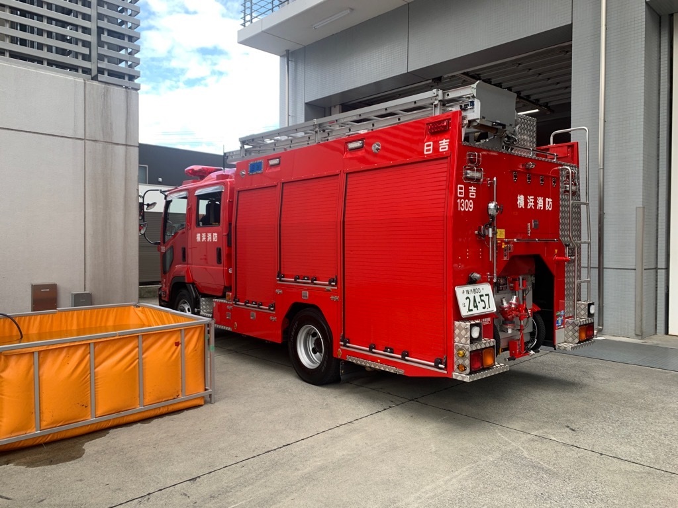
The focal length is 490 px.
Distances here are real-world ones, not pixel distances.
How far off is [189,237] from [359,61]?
282 inches

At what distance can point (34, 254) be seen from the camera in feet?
22.5

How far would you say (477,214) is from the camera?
15.9ft

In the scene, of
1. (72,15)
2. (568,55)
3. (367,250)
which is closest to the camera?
(367,250)

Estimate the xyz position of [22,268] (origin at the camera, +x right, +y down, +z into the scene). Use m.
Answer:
(-4.32, 0.19, 6.74)

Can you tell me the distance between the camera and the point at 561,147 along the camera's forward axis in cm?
639

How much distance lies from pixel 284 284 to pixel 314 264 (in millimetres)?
693

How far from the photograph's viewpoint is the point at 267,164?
709cm

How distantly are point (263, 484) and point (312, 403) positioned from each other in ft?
6.25

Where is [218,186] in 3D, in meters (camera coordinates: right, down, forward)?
(-1.98, -1.12, 8.15)

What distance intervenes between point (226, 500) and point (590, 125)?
29.5ft

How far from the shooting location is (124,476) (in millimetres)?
3803

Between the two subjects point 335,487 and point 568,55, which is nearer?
point 335,487

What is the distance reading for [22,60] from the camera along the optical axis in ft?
22.3

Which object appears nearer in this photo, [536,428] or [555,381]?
[536,428]

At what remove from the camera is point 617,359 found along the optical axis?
7449mm

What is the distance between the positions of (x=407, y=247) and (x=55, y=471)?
11.9 ft

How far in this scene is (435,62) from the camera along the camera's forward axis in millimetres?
11406

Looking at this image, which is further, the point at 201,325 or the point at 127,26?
the point at 127,26

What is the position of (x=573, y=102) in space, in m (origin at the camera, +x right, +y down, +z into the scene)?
(4.49, -2.89, 9.44)

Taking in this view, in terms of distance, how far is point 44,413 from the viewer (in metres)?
4.34

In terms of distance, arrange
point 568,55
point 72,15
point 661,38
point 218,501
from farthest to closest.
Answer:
point 568,55 → point 661,38 → point 72,15 → point 218,501

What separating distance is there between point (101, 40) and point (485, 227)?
245 inches
